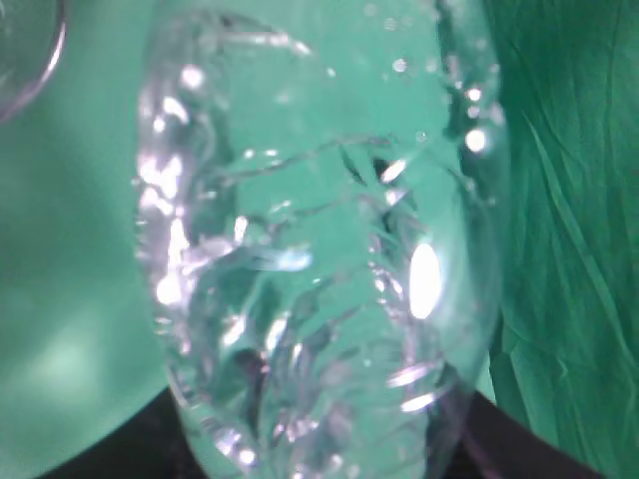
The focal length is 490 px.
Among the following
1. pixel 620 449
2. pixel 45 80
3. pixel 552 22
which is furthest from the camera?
pixel 552 22

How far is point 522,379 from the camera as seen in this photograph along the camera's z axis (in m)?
0.39

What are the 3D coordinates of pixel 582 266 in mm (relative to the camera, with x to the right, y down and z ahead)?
(196, 33, 371)

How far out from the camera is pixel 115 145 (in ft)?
0.62

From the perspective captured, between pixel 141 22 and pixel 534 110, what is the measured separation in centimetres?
31.8

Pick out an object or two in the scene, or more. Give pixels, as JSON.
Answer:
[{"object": "water bottle", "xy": [319, 258]}]

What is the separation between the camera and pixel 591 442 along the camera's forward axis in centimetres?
35.5

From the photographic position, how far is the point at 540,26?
411 millimetres

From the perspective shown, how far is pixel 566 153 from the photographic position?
1.268 feet

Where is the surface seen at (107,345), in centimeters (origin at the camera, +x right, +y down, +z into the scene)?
(-7.4, 4.3, 17.1)

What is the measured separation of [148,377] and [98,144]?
0.291 feet

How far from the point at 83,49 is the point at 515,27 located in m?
0.36

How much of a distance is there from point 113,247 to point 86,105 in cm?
5.5

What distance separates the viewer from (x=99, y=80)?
0.19 meters

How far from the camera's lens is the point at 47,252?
16.4cm

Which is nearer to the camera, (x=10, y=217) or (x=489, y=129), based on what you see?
(x=10, y=217)

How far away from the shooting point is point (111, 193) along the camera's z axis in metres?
0.18

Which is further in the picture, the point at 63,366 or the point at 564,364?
the point at 564,364
